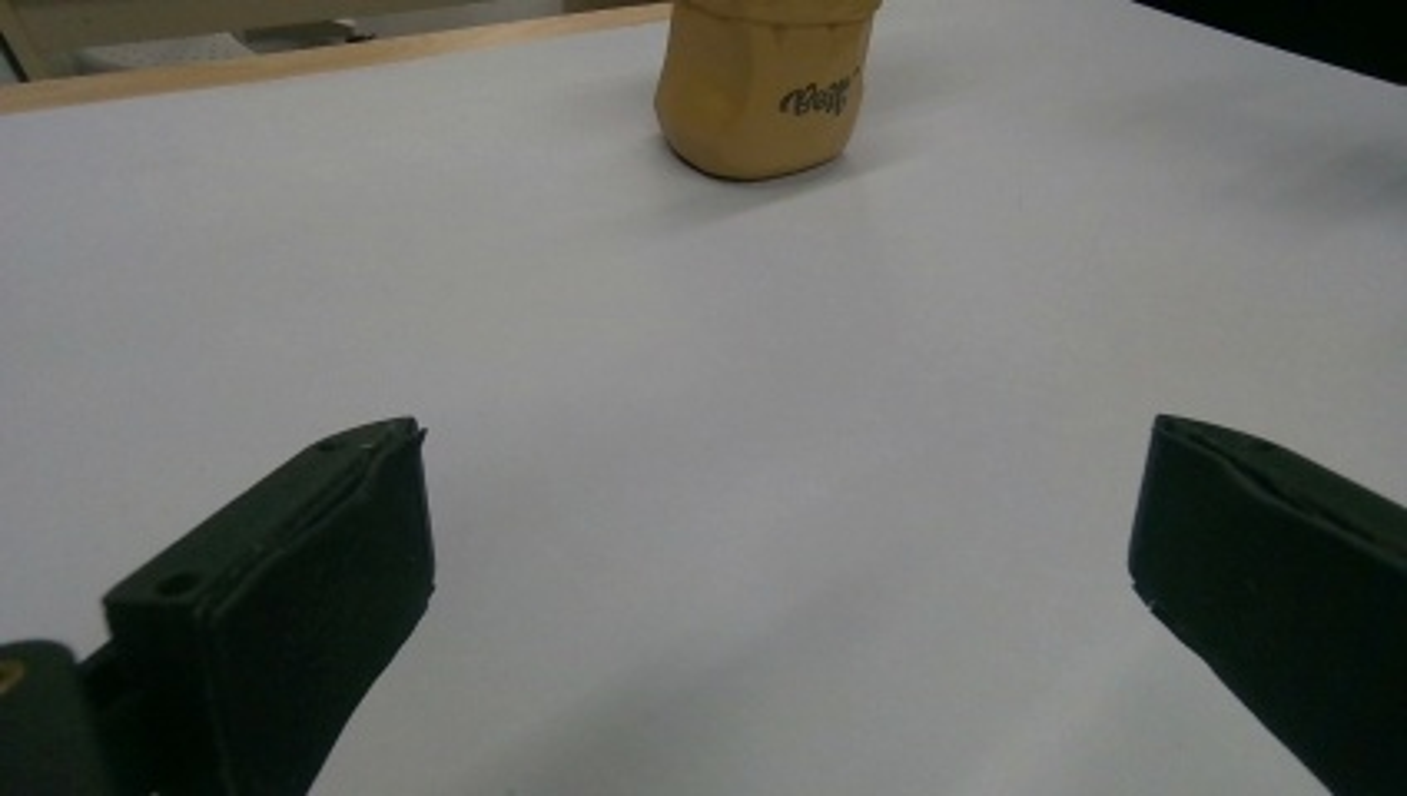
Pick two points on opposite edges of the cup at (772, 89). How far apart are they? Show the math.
Real size ≈ 8.0 cm
Edges: (658, 89), (861, 89)
Size in pixels = 861 - 658 = 203 px
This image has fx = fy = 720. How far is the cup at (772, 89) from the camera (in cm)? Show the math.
Distance = focal length * real size / size in pixels = 720 * 8.0 / 203 = 28.4 cm
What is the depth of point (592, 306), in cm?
22.2
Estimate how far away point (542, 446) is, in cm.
17.9
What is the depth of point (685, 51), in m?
0.271
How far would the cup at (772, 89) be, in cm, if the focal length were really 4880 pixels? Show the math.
Distance = focal length * real size / size in pixels = 4880 * 8.0 / 203 = 192.3 cm
